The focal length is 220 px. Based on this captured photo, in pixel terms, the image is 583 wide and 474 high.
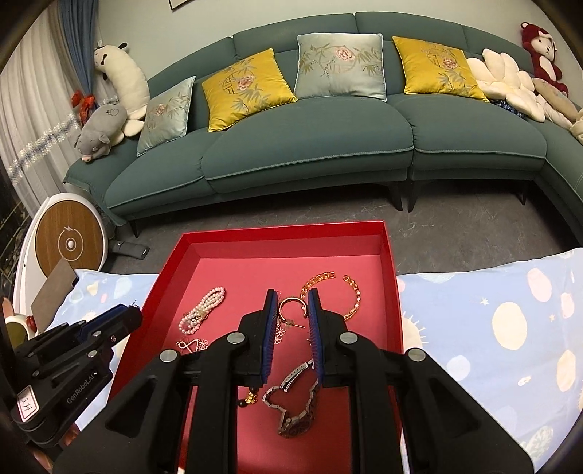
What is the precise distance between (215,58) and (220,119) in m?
0.545

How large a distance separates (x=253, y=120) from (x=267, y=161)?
27.1cm

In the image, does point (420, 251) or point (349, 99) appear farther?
point (349, 99)

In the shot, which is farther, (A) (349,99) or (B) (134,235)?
(B) (134,235)

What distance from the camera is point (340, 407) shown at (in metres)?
0.135

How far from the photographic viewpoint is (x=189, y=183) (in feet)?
2.431

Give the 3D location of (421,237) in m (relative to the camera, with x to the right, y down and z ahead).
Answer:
(0.457, 0.004, 0.701)

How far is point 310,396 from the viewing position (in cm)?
14.0

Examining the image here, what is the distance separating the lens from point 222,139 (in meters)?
0.750

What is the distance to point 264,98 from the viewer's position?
2.755ft

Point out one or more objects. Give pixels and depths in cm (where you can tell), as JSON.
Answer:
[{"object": "pearl bracelet", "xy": [204, 308]}, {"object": "blue cloth", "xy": [492, 310]}, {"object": "gold hoop earring", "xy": [289, 310]}, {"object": "metal watch", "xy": [297, 423], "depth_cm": 12.2}, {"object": "red tray", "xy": [284, 229], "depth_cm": 23.1}, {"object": "orange chain bangle", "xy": [320, 278]}]

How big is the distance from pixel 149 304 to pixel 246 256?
0.131 metres

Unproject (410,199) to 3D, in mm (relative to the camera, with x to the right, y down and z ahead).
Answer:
(460, -145, 775)

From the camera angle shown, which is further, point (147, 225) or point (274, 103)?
point (147, 225)

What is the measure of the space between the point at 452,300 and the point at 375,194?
809 mm

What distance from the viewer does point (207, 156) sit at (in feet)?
2.348

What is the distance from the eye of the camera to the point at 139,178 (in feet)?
2.635

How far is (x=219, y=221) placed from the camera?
1.041 m
